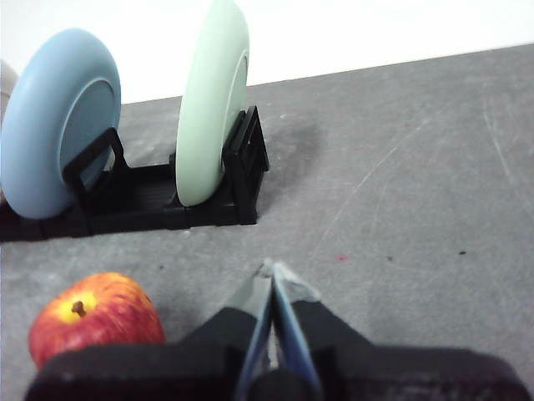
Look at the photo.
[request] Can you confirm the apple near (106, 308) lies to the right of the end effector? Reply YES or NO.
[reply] NO
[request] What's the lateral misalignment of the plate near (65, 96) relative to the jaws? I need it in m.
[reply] 0.181 left
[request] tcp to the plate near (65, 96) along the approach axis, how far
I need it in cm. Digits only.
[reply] 22.5
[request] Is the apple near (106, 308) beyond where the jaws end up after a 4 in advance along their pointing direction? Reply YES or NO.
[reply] NO
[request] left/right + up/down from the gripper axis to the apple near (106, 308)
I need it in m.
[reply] 0.095 left and 0.064 down
